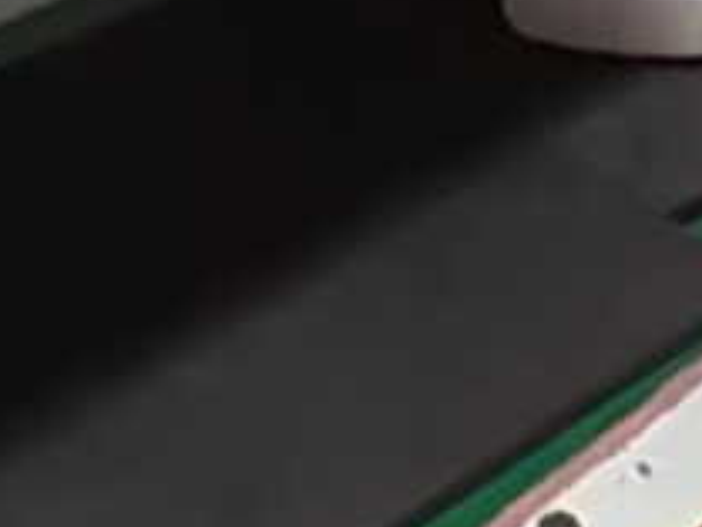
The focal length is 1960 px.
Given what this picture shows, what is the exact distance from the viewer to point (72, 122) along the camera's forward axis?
673mm

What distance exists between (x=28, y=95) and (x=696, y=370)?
0.812ft

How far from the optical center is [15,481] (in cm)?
59.8

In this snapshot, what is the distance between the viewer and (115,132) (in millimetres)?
674

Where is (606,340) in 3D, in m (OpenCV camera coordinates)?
(0.079, 0.024, 0.606)

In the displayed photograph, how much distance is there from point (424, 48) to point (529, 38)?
0.125ft

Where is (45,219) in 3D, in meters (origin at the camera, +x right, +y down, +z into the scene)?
(-0.100, -0.015, 0.657)

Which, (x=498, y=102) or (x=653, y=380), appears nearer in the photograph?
(x=653, y=380)

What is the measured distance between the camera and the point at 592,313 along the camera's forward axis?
2.009 feet

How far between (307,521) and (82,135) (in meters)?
0.166

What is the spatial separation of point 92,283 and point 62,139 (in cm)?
5.2

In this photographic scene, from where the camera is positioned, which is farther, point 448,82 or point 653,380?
point 448,82

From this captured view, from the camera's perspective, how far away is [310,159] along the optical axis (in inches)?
26.56

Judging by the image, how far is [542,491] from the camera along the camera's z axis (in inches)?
21.54

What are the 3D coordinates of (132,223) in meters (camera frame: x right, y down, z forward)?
(-0.072, -0.014, 0.662)

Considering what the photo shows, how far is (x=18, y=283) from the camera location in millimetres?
650

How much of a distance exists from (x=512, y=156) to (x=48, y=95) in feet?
0.519

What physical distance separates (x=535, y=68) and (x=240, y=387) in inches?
6.25

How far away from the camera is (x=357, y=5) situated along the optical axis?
2.297 ft

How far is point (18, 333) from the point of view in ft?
2.108
